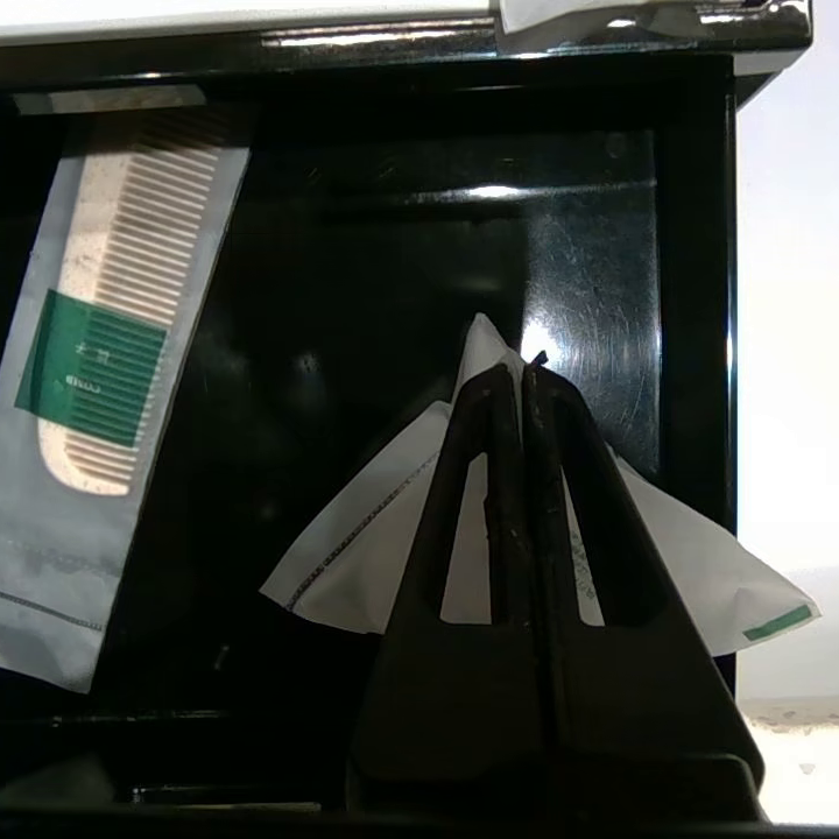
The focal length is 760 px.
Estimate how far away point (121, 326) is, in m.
0.167
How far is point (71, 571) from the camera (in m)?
0.176
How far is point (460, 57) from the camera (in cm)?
11.6
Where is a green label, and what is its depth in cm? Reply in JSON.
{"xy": [93, 353], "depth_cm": 16.7}
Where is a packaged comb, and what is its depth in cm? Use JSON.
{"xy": [150, 173], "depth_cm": 16.2}
